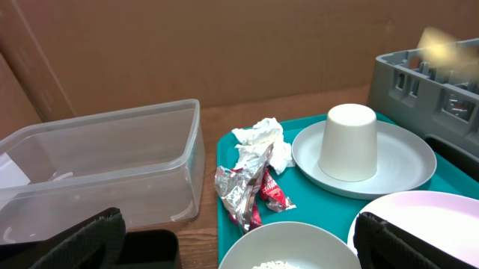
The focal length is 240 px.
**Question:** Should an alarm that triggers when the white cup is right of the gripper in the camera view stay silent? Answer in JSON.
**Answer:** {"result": "no"}

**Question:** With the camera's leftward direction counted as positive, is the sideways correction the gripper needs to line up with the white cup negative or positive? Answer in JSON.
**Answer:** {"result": "negative"}

